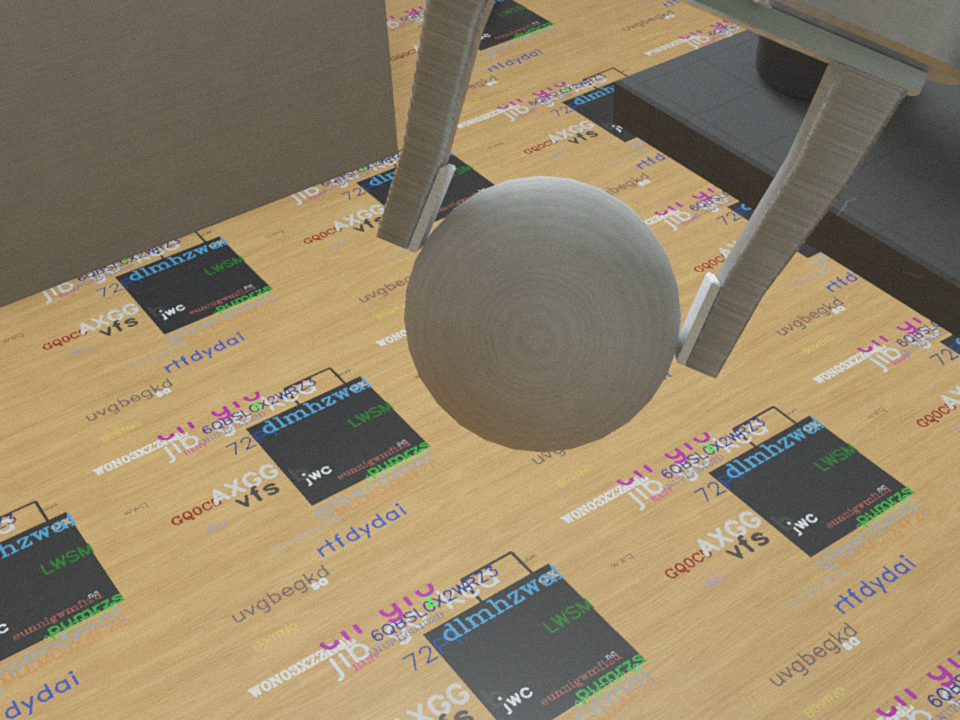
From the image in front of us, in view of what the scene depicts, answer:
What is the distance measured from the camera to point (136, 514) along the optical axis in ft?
5.171

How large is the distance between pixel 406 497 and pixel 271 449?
7.33 inches

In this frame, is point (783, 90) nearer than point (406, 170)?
No

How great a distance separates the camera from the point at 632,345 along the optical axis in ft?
1.016

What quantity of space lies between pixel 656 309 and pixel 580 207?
29mm

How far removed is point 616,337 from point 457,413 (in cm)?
4.3

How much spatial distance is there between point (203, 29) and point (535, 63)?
70.6 cm

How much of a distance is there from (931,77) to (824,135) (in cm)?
3.3

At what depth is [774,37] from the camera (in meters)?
0.315

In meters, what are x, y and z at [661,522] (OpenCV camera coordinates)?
(0.202, 0.181, 1.537)

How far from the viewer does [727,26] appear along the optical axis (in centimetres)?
245.3

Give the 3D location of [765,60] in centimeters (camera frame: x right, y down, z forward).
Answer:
(16.0, -16.8, 77.4)

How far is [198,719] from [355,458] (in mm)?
387

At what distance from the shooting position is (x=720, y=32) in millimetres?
2437

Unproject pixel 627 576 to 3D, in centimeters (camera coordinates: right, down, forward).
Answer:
(15.8, 23.2, 147.9)

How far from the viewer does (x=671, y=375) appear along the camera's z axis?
1729 mm

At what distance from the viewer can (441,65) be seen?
31.7cm

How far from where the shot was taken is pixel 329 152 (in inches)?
81.74

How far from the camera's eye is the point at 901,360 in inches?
68.33

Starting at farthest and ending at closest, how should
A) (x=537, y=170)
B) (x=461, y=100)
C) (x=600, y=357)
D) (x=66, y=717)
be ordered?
(x=537, y=170) → (x=66, y=717) → (x=461, y=100) → (x=600, y=357)

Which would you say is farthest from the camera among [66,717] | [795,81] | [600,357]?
[66,717]

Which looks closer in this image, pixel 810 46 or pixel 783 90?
pixel 810 46

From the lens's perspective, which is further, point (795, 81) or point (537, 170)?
point (537, 170)
